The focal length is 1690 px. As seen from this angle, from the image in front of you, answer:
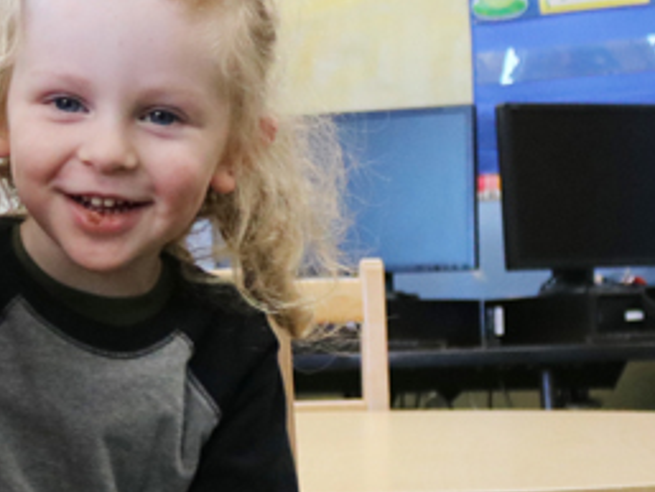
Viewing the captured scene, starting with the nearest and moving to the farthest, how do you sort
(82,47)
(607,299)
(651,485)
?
(82,47) < (651,485) < (607,299)

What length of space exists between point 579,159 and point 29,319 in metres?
2.70

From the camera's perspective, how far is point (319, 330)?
2.49 meters

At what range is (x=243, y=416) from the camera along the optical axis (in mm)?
1097

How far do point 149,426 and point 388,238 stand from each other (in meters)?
2.62

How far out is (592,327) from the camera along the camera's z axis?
338cm

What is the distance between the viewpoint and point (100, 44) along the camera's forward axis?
1.04 m

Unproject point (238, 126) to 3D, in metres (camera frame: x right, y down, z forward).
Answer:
(-0.06, -0.08, 1.14)

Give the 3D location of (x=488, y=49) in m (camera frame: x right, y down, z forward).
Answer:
(0.36, -0.45, 4.03)

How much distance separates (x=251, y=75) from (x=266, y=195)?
0.45 ft

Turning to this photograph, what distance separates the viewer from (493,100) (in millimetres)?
4029

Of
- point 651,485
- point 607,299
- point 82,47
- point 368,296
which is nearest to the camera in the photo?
point 82,47

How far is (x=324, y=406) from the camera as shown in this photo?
8.89 ft

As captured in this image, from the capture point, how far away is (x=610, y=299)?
342 cm

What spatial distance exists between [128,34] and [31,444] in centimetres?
26

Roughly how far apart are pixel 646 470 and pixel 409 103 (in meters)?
2.55

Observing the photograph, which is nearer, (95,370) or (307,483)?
(95,370)

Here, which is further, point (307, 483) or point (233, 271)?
point (307, 483)

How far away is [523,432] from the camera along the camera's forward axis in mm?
2035

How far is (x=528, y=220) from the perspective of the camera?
3588mm

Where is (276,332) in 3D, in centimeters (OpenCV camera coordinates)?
(-4, 6, 122)

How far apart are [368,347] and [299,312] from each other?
140 cm
